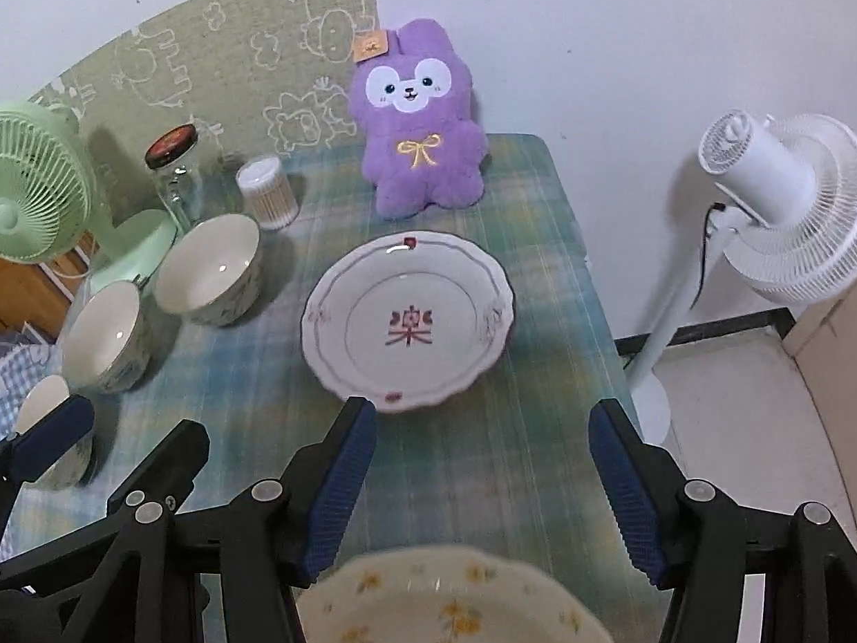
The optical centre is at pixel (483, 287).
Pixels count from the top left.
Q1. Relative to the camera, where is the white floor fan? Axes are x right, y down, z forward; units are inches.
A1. 16.6, -3.8, 17.3

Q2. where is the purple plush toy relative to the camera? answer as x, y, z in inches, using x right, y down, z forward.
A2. -2.9, -8.2, 15.7

